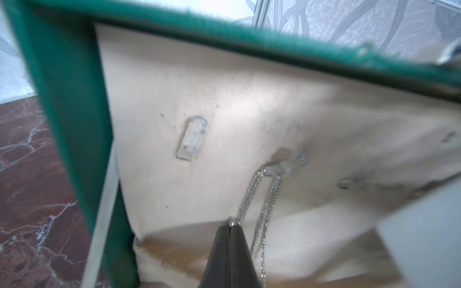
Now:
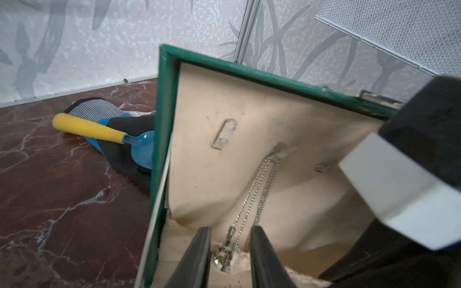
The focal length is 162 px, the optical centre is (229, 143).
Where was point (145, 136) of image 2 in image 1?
hidden
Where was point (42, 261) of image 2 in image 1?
[41, 259]
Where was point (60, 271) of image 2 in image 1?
[57, 270]
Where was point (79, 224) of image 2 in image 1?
[77, 221]
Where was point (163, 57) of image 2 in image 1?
moved
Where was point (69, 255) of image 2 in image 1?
[67, 253]
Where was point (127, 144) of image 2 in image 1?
hidden
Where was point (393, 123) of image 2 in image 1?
moved
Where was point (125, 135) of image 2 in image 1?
hidden
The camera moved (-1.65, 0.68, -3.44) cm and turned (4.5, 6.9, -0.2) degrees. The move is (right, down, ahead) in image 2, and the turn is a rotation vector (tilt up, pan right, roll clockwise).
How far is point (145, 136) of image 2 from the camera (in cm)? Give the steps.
Match in image 1: hidden, so can't triangulate
Estimated depth: about 25.8 cm
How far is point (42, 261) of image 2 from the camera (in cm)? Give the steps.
Match in image 1: (41, 259)
Lens distortion: small, but non-square pixels can throw off triangulation
Estimated depth: about 16.1 cm
